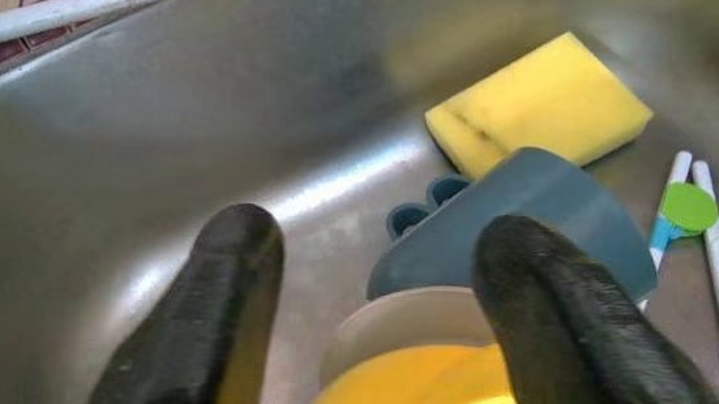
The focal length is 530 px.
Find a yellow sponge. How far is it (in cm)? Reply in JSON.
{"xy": [556, 101], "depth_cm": 26.8}
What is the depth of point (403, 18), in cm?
24.6
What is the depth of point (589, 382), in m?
0.063
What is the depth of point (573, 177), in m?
0.194
